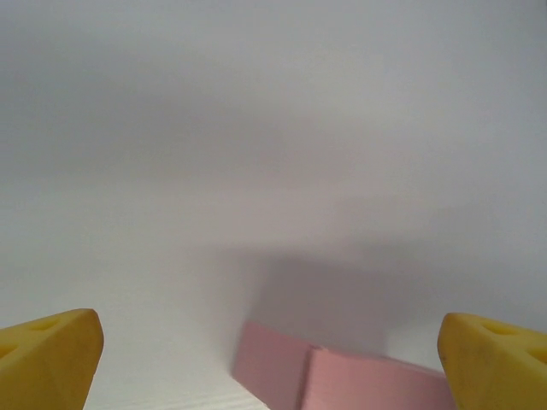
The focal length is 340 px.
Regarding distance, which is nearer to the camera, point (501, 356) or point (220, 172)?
point (501, 356)

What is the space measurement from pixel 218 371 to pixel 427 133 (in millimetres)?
344

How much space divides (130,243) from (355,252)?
0.20 meters

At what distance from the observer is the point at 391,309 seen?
333mm

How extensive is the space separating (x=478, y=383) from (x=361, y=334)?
0.25 metres

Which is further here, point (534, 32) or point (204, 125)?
point (534, 32)

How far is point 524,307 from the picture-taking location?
0.43 metres

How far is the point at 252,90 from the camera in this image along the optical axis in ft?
0.99

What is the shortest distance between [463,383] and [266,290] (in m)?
0.20

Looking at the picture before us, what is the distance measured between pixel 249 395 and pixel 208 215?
14.4 cm

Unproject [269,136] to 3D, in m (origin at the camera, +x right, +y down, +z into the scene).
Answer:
(-0.001, -0.062, 0.303)

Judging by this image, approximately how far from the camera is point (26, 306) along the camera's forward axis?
0.682 ft

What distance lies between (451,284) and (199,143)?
31.7 cm

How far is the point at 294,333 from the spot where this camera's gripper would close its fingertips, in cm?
20.5

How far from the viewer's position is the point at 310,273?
301mm

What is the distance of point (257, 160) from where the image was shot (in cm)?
29.4

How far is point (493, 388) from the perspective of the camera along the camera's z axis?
7.4 cm

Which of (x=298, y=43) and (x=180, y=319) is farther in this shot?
(x=298, y=43)

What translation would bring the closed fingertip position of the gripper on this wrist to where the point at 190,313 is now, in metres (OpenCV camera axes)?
(-0.062, 0.046, 0.155)

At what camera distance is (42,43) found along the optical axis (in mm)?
233

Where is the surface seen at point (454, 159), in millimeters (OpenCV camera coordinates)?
(229, -57, 414)

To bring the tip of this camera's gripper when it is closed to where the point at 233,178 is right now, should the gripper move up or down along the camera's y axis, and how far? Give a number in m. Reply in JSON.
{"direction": "up", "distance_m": 0.056}

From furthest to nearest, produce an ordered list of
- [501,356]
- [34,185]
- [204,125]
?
1. [204,125]
2. [34,185]
3. [501,356]

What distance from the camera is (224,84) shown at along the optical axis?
290mm

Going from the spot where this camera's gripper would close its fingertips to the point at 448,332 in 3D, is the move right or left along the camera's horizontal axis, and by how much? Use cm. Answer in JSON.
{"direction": "right", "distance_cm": 4.7}

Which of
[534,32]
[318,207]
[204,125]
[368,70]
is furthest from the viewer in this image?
[534,32]

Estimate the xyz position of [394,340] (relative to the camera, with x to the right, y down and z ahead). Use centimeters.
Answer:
(12.1, 13.2, 32.6)
